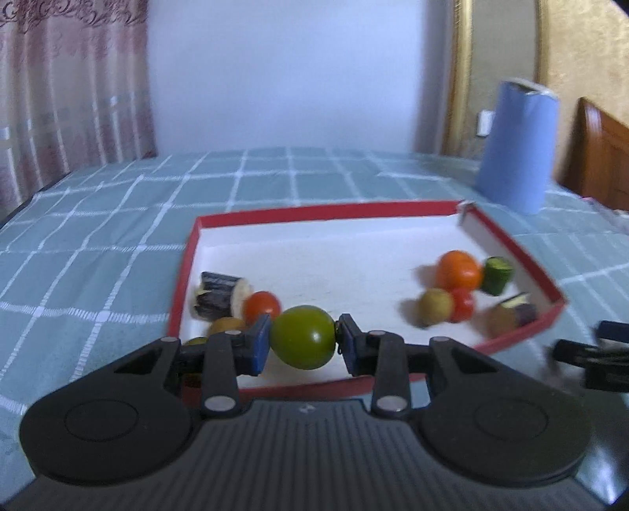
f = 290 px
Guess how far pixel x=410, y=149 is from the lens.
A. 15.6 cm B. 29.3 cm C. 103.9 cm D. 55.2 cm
C. 103.9 cm

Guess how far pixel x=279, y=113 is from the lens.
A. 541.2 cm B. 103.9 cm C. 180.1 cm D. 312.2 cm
B. 103.9 cm

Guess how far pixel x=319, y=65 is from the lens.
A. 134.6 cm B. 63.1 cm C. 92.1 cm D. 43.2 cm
C. 92.1 cm

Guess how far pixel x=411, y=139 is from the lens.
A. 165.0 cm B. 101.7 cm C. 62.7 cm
B. 101.7 cm

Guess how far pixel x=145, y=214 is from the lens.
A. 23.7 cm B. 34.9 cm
B. 34.9 cm

